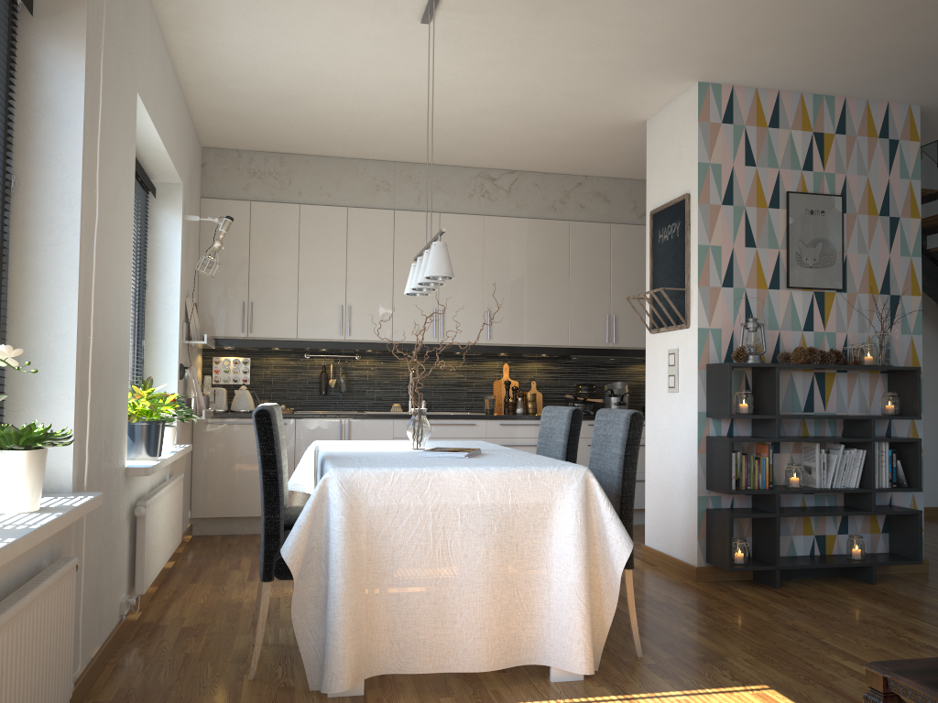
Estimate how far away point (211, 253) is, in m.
4.982
